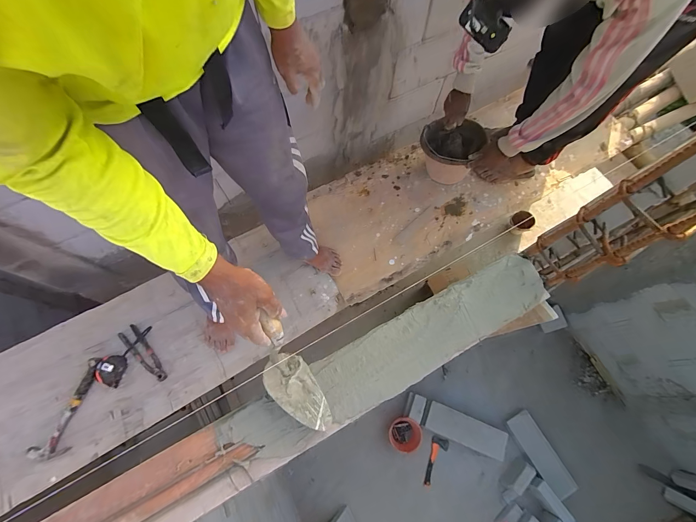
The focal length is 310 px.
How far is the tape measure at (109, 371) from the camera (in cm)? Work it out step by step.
Endpoints: (113, 355), (113, 388)
True span ~ 10.1 cm
Apparent span = 388 - 355 = 33 px
Depth = focal length * true span / apparent span = 310 * 10.1 / 33 = 94.9 cm
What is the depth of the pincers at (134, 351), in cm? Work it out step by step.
Endpoints: (129, 325), (166, 378)
True span ~ 20.2 cm
Apparent span = sqrt((166 - 129)**2 + (378 - 325)**2) = 65 px
Depth = focal length * true span / apparent span = 310 * 20.2 / 65 = 96.3 cm
